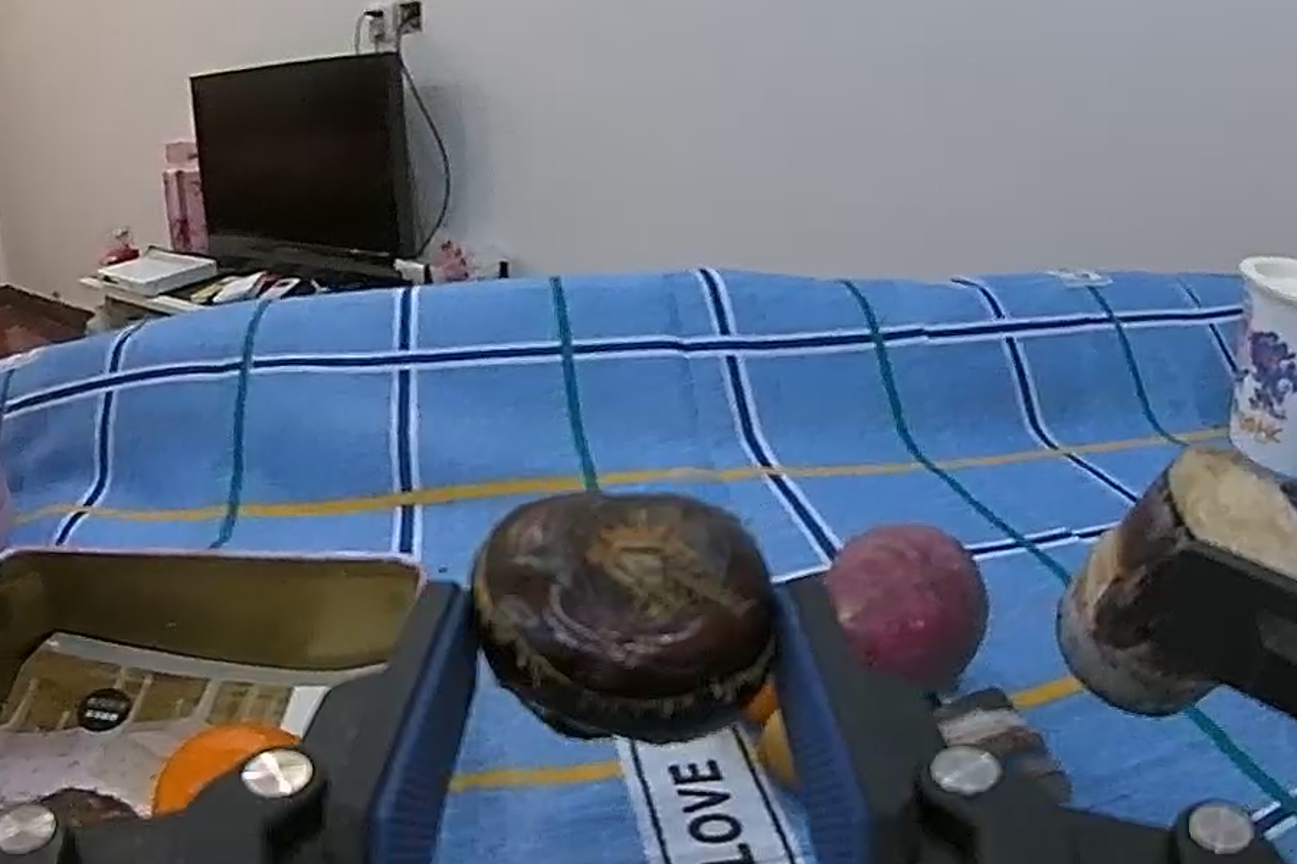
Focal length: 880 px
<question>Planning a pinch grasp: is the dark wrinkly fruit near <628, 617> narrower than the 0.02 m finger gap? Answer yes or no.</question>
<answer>no</answer>
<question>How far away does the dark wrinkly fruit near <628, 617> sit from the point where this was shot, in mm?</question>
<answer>around 106 mm</answer>
